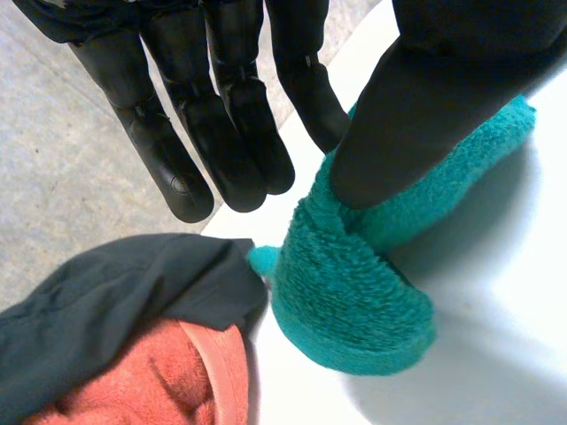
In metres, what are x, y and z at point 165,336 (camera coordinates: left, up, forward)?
(0.094, -0.096, 0.274)

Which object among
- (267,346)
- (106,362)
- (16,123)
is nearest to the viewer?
(106,362)

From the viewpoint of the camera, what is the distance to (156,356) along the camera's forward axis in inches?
10.36

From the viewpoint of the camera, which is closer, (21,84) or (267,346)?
(267,346)

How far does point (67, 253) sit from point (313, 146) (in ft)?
1.560

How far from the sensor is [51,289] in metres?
0.295

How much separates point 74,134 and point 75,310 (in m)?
0.461

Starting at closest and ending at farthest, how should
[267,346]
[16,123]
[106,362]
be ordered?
[106,362]
[267,346]
[16,123]

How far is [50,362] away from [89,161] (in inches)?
18.94

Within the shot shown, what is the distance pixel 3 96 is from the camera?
1.872 ft

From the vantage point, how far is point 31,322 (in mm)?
264

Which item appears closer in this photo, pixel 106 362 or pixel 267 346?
pixel 106 362

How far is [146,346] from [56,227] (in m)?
0.464

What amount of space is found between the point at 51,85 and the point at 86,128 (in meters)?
0.087

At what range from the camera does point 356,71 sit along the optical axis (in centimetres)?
63.1

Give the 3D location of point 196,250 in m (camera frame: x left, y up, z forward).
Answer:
(0.078, -0.031, 0.309)

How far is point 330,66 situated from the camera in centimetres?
82.6

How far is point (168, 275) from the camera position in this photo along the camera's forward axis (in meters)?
0.283

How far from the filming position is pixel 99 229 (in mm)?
643

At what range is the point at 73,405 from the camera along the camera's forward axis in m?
0.235

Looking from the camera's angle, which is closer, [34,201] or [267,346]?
[267,346]

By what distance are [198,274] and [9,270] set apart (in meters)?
0.484

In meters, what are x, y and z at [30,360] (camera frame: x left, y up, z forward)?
(0.177, -0.101, 0.240)
